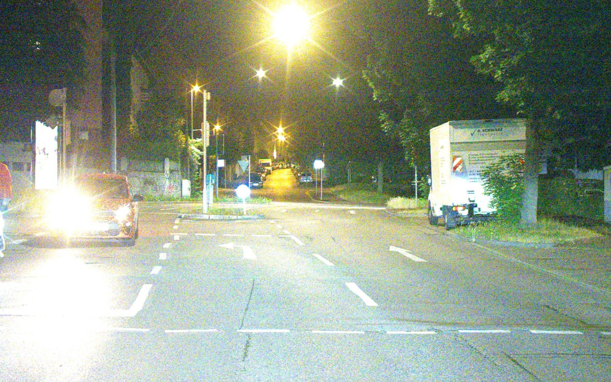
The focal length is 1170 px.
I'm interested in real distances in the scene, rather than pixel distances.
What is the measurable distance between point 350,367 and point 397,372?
1.61 feet

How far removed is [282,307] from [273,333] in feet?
7.49

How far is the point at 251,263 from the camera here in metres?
20.1

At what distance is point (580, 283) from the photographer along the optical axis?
17.3 m

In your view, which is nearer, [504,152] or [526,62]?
[526,62]

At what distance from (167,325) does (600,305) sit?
223 inches

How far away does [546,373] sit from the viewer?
362 inches

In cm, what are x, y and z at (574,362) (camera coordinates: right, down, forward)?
(226, 143, 982)

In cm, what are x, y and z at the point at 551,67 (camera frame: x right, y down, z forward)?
(573, -286, 2725)

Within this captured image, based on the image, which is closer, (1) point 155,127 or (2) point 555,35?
(2) point 555,35

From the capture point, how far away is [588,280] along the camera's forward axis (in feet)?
57.8

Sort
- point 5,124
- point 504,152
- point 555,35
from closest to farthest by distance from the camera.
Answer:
point 555,35, point 504,152, point 5,124

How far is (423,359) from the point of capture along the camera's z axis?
32.7ft

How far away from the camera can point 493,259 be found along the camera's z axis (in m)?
22.4

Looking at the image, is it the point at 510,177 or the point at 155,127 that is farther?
the point at 155,127

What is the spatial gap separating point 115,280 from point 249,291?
2436mm

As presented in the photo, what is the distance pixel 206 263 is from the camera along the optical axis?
2008 cm

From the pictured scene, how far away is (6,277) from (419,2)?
32.0 meters

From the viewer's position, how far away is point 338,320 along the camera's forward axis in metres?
12.6

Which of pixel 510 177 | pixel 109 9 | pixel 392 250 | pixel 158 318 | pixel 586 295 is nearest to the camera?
pixel 158 318

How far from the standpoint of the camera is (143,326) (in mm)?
11792

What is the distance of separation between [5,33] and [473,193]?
1007 inches

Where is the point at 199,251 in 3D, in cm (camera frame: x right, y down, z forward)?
(-206, 117, 2272)
